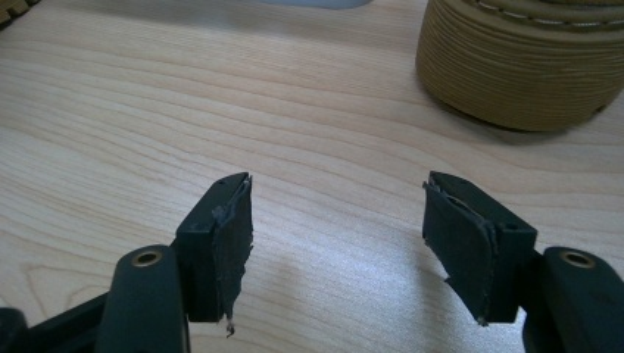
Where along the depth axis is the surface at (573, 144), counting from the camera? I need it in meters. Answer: 0.130 meters
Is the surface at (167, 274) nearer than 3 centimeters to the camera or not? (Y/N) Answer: N
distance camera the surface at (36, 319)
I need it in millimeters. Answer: 123 millimeters
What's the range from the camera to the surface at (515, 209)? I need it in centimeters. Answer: 11.9 centimeters
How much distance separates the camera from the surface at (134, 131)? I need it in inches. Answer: 6.8 inches
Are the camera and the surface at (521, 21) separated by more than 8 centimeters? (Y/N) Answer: Y
